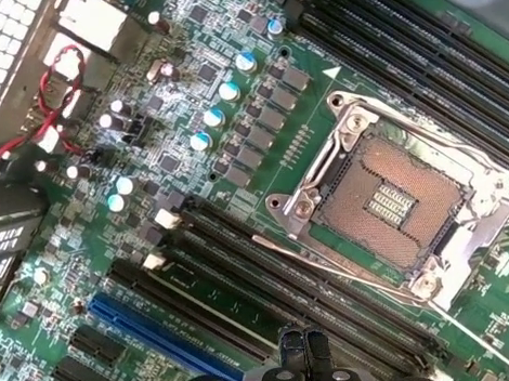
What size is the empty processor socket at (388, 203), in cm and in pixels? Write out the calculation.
Physical size ≈ 5.8 cm
Endpoints: (339, 173), (443, 236)
Size in the image = sqrt((443 - 339)^2 + (236 - 173)^2) = 122 px
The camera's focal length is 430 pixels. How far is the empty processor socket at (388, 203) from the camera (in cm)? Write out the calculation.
Depth = focal length * physical size / size in the image = 430 * 5.8 / 122 = 20.4 cm
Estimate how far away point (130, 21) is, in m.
0.172
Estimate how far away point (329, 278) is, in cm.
20.3
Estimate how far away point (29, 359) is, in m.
0.219
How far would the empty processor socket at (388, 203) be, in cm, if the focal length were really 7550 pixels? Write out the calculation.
Depth = focal length * physical size / size in the image = 7550 * 5.8 / 122 = 358.9 cm
